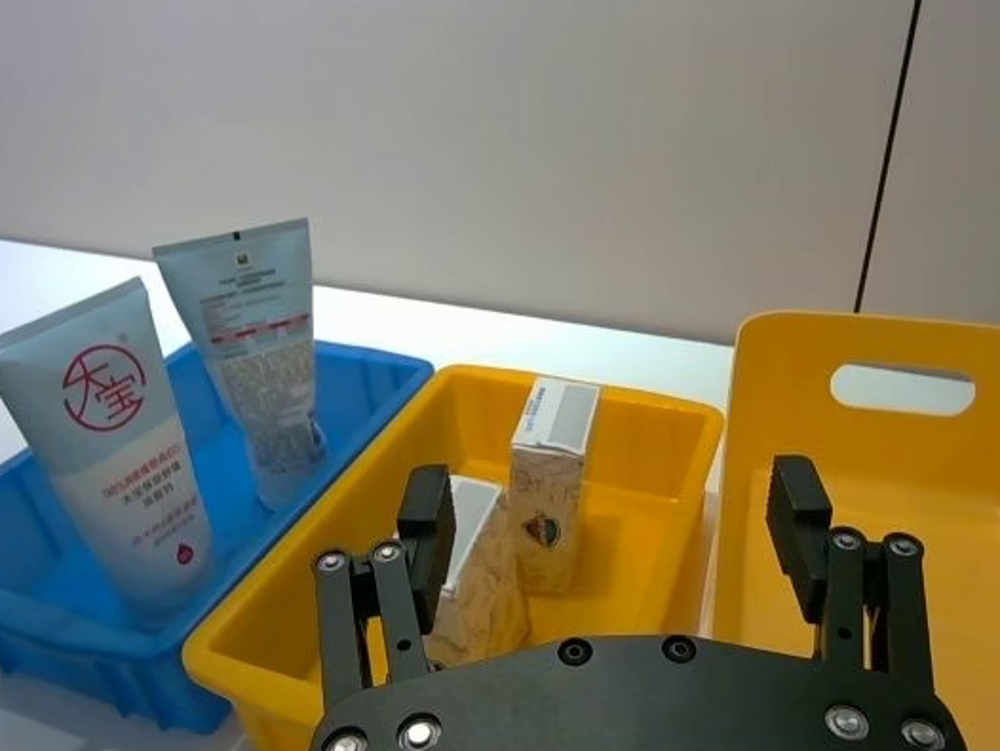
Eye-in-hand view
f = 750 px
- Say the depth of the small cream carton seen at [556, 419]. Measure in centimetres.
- 36.6 centimetres
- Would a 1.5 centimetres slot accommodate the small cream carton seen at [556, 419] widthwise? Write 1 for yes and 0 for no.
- 0
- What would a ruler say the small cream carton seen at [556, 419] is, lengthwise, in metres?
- 0.112 metres
